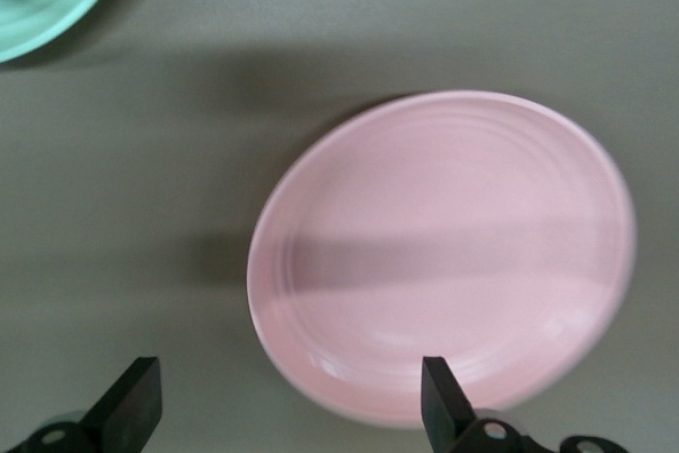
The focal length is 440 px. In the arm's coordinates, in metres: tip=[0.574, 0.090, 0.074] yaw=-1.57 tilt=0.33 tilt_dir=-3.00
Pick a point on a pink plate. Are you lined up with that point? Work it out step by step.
Pink plate: at (455, 225)
Going straight down, the gripper lands at: (292, 260)
Error right in the image ~ 0.089 m
Error up in the image ~ 0.012 m
Image right, in the arm's axes = (cos(yaw), sin(yaw)) = (cos(-1.57), sin(-1.57)) = (0.001, -1.000)
Image up, in the arm's axes = (-sin(yaw), cos(yaw)) = (1.000, 0.001)
Move = error right * image right + error up * image up = 0.089 * (0.001, -1.000) + 0.012 * (1.000, 0.001) = (0.012, -0.089) m
Target = tip + move = (0.574, 0.090) + (0.012, -0.089) = (0.586, 0.001) m
Distance to move = sqrt(0.012**2 + (-0.089)**2) = 0.090 m
Lined up (within 0.02 m)? 0.090 >= 0.02, so no
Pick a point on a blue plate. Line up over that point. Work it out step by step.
Blue plate: at (0, 28)
Going straight down, the gripper lands at: (292, 260)
Error right in the image ~ -0.117 m
Error up in the image ~ 0.118 m
Image right, in the arm's axes = (cos(yaw), sin(yaw)) = (cos(-1.57), sin(-1.57)) = (0.001, -1.000)
Image up, in the arm's axes = (-sin(yaw), cos(yaw)) = (1.000, 0.001)
Move = error right * image right + error up * image up = -0.117 * (0.001, -1.000) + 0.118 * (1.000, 0.001) = (0.118, 0.117) m
Target = tip + move = (0.574, 0.090) + (0.118, 0.117) = (0.692, 0.207) m
Distance to move = sqrt(0.118**2 + 0.117**2) = 0.166 m
Lined up before the move (within 0.02 m)? 0.166 >= 0.02, so no
